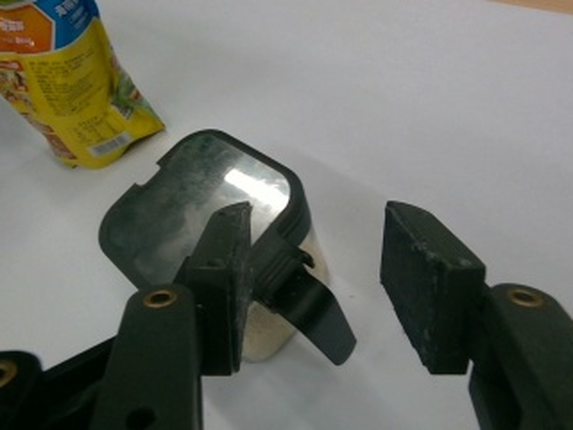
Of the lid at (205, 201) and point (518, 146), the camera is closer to the lid at (205, 201).
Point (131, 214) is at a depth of 6.7 in.
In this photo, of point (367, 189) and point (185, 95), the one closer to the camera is point (367, 189).
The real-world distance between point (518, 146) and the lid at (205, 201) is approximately 7.6 in.
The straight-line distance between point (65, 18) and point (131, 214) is 5.6 in.
